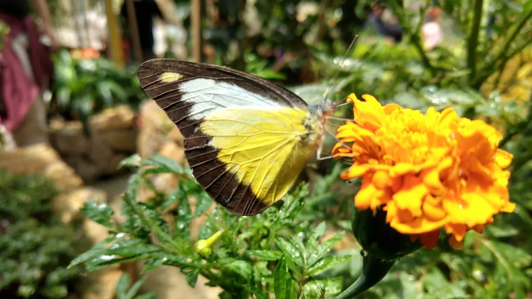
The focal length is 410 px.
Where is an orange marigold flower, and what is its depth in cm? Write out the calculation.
Position in the image: (425, 168)
Endpoints: (338, 130), (513, 208)
Size in pixels = sqrt((513 - 338)^2 + (208 - 130)^2) = 192 px
Actual size: about 5.8 cm
Depth = focal length * actual size / size in pixels = 410 * 5.8 / 192 = 12.4 cm
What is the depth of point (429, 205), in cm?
11.8
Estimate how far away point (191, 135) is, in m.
0.18
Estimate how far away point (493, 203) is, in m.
0.12
